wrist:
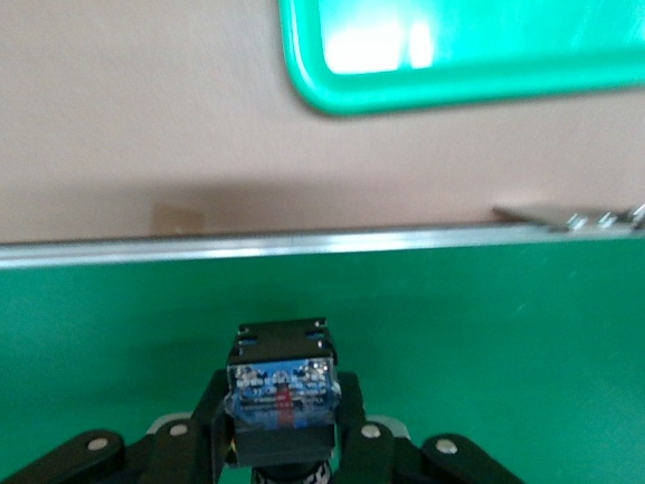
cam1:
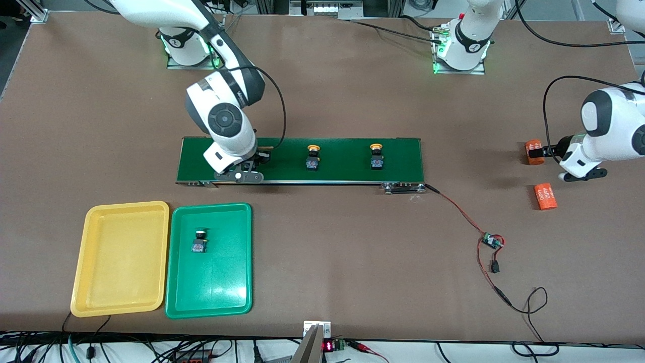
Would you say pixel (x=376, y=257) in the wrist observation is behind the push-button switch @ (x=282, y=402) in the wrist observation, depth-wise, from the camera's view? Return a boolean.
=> True
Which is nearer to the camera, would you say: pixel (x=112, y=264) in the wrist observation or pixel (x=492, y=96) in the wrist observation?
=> Pixel (x=112, y=264) in the wrist observation.
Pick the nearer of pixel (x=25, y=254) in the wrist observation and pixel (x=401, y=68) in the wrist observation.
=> Pixel (x=25, y=254) in the wrist observation.
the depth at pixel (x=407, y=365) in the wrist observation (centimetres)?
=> 20.2 cm.
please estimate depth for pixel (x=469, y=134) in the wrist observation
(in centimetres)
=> 25.1 cm.
